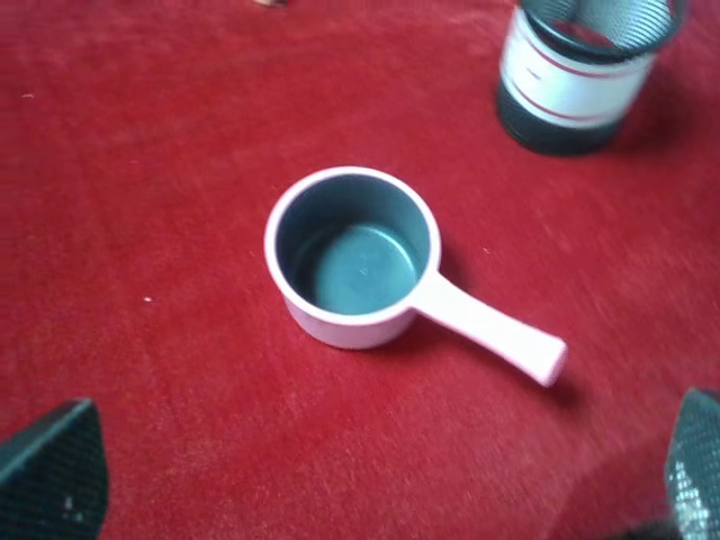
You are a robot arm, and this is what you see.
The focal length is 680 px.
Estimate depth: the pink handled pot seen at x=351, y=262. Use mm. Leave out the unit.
393
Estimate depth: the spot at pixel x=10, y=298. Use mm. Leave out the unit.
386
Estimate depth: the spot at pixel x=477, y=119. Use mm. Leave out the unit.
441
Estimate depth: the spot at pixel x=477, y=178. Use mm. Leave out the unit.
424
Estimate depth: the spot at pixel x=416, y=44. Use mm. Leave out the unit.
464
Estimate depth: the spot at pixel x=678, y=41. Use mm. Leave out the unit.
470
